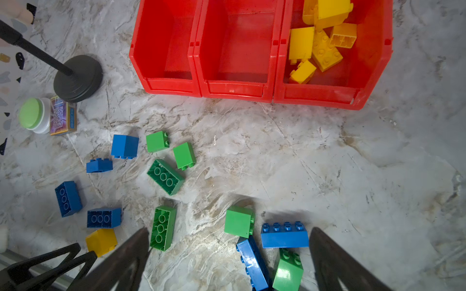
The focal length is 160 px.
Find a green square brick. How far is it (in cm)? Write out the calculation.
Pixel: (240, 217)
Opposite edges: (225, 218), (253, 224)
Apparent size = √((253 − 225)² + (224 − 218)²) = 29 px
Real size ≈ 4.3 cm
Depth = focal length × real size ÷ apparent size = 160 × 4.3 ÷ 29 = 23.7 cm
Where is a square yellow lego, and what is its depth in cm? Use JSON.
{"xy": [300, 76], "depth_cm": 24.3}
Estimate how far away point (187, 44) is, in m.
0.339
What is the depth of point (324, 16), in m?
0.226
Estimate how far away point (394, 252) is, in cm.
22.1
